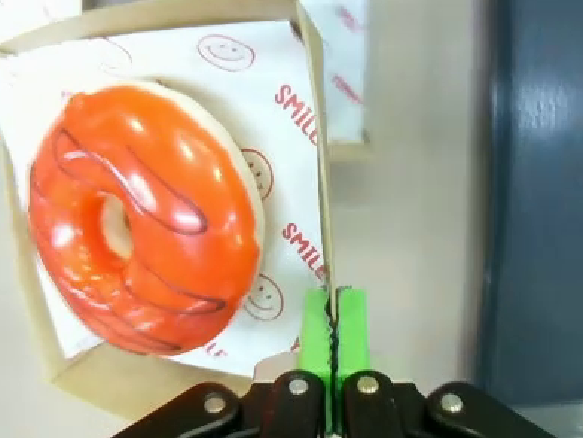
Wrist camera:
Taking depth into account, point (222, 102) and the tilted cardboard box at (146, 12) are 1.4in apart.
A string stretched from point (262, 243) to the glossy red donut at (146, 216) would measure 1.3in.
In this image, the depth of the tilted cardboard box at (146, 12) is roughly 5.6in.
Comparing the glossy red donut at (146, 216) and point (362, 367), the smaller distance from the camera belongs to point (362, 367).
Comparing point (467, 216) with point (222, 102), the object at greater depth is point (467, 216).
